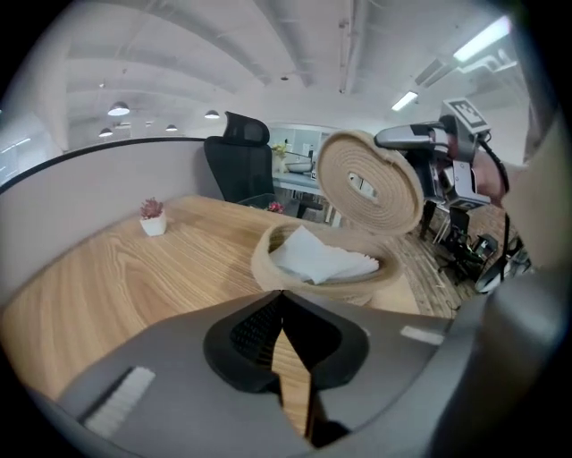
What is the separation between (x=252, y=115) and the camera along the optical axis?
4.299m

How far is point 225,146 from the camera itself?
0.601 metres

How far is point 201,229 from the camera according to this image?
0.311 m

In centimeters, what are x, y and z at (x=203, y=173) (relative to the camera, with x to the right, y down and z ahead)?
(-41.9, -28.1, 62.0)

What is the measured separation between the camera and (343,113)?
347.3 centimetres

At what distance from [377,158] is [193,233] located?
403 mm

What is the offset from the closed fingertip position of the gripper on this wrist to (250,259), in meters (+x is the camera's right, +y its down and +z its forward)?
(-0.069, 0.007, 0.135)

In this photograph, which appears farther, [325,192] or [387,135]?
[325,192]

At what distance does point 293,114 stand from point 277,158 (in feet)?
13.867

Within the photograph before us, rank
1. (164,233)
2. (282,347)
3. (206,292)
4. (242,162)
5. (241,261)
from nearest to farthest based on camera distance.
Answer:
(282,347)
(206,292)
(241,261)
(164,233)
(242,162)

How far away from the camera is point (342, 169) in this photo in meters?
0.233

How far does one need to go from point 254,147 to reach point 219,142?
0.895 feet

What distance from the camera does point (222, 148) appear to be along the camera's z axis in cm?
58.3

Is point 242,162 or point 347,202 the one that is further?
point 242,162

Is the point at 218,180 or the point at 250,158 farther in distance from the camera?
the point at 250,158

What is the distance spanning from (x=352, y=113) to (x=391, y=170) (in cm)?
533.1

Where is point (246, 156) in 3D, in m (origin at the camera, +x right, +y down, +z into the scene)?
(-0.223, -0.429, 0.740)

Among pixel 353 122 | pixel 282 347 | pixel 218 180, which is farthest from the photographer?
pixel 353 122

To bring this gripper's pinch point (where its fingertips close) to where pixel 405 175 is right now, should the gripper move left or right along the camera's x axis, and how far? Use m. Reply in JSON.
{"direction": "right", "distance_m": 0.177}

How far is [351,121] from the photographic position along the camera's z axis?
3.526 m

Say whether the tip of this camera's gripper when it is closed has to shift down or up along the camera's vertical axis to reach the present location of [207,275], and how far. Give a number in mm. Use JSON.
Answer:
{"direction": "down", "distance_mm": 26}

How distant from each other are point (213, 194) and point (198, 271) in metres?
0.646

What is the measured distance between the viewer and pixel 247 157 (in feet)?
2.454

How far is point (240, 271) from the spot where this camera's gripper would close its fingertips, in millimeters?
136

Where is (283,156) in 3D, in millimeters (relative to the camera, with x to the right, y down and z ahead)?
(3, -764, 1361)

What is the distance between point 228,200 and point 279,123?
17.553 feet

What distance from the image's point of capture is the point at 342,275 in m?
0.169
